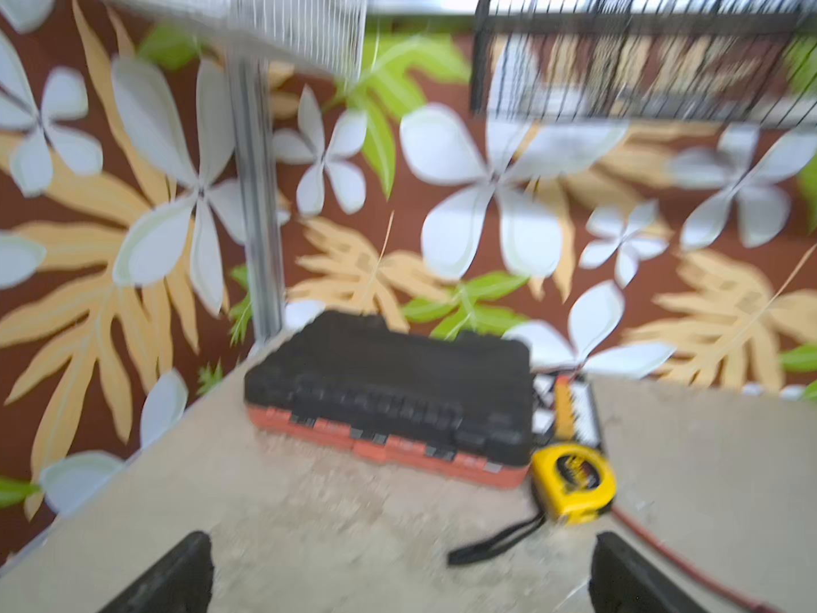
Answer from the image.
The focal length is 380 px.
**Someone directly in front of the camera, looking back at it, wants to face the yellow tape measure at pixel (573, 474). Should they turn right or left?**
left

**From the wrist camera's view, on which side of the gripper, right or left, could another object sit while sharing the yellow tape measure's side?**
right

